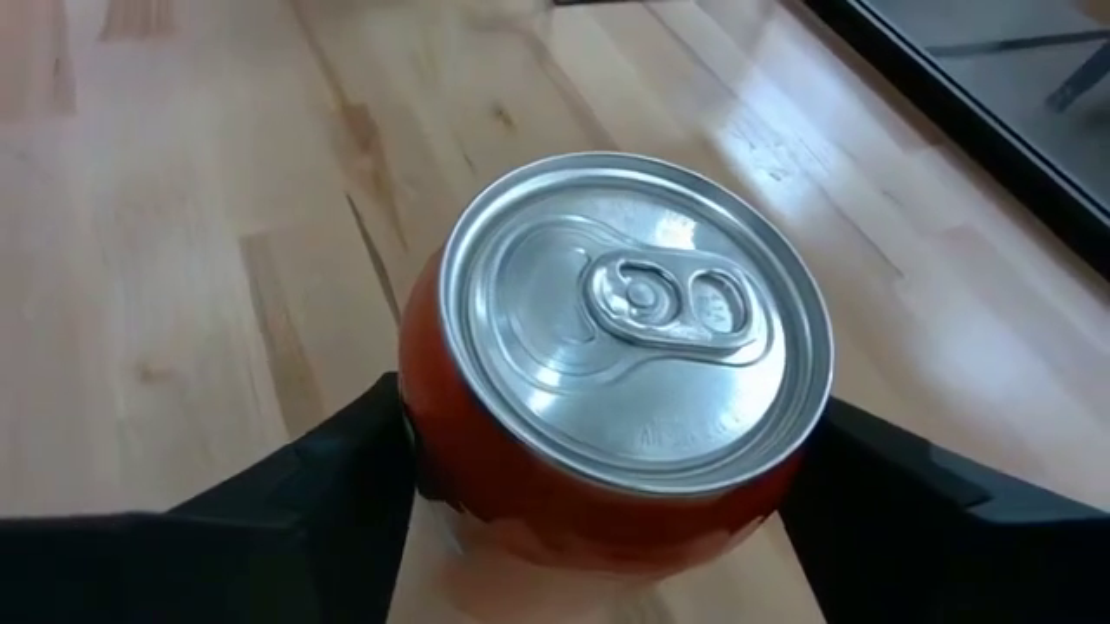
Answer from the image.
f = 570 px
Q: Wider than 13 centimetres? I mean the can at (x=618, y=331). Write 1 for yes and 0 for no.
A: 0
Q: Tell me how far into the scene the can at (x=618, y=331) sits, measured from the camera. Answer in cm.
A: 7.7 centimetres
